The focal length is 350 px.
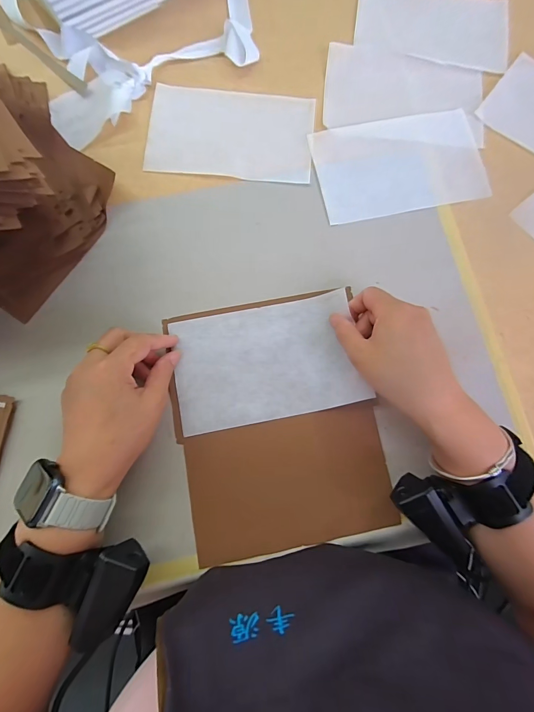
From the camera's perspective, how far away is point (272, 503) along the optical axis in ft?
1.02

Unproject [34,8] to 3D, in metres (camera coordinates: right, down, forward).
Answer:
(-0.274, -0.411, 0.409)

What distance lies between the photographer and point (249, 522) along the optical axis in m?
0.30

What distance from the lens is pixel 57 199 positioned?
1.095ft

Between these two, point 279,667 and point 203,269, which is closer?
point 279,667

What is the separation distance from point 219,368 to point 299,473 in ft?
0.41

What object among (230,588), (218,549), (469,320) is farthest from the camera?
(469,320)

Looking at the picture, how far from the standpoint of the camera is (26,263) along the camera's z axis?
12.80 inches

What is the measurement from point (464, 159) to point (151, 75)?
0.35 m

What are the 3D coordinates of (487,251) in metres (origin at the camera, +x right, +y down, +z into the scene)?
(0.225, -0.107, 0.353)

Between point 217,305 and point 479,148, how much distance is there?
1.088 feet

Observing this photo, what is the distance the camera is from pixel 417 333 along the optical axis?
0.876 feet

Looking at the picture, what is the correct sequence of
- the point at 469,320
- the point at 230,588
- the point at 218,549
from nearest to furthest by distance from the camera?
the point at 230,588 < the point at 218,549 < the point at 469,320

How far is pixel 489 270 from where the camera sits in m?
0.35

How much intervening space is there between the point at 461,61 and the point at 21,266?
20.95 inches

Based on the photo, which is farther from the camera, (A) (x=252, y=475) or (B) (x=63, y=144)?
(B) (x=63, y=144)

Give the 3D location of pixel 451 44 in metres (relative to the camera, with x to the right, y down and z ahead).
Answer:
(0.219, -0.370, 0.410)

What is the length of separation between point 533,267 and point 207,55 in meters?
0.42

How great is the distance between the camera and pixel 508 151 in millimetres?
373

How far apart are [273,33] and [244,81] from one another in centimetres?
7.1

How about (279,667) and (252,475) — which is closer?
(279,667)

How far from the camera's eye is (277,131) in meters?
0.38

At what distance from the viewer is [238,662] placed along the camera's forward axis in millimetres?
185
